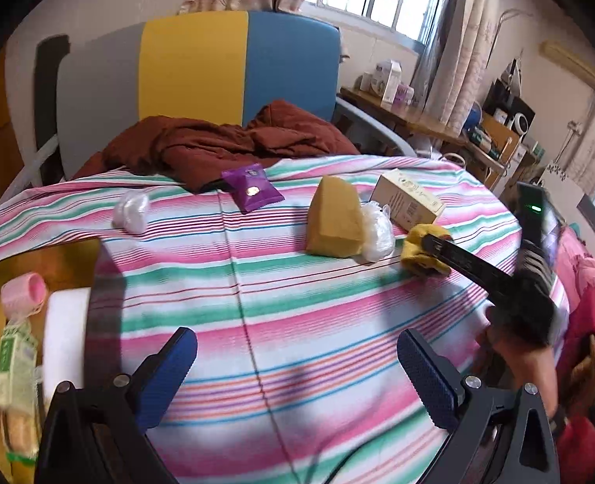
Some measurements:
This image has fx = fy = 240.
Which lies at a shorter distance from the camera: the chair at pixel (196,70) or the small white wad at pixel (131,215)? the small white wad
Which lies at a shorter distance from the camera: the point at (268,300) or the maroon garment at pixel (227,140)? the point at (268,300)
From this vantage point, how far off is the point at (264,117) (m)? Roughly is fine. around 0.56 m
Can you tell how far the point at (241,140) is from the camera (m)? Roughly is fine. around 0.35 m
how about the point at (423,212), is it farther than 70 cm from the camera no
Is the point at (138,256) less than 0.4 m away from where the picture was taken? yes
